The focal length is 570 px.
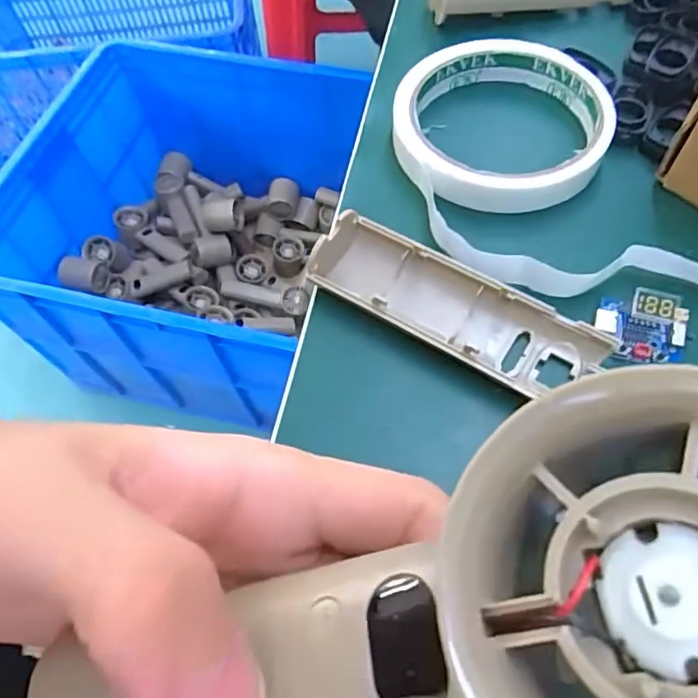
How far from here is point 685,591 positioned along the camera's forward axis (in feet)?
0.249

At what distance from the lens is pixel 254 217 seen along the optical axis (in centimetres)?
104.3

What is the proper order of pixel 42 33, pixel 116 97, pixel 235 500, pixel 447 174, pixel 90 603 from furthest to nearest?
pixel 42 33
pixel 116 97
pixel 447 174
pixel 235 500
pixel 90 603

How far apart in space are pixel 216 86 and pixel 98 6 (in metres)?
0.520

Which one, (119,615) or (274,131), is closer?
(119,615)

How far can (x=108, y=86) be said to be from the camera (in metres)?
0.894

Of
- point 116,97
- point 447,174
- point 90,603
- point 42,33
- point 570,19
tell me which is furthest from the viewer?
point 42,33

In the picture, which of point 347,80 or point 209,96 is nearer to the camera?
point 347,80

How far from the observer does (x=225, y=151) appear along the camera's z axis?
3.306 ft

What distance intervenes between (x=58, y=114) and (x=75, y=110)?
0.031 m

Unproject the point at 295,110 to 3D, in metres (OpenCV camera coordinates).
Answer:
(-0.084, -0.382, 0.902)

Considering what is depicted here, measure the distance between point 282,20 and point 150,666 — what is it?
1.432 m

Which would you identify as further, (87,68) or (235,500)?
(87,68)

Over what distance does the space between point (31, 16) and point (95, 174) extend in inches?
20.82

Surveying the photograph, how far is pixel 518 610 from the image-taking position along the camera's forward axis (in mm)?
84

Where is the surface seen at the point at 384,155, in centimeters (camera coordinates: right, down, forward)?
(1.6, -8.7, 25.2)

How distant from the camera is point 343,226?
0.211 m

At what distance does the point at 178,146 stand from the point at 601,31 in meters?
0.867

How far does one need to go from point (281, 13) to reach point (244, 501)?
139.5 cm

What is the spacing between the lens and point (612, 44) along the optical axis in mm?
303

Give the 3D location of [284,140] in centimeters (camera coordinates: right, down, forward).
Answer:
(-10.9, -35.5, 96.0)

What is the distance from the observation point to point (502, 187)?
0.220m

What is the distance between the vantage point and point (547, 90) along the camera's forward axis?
0.262 meters
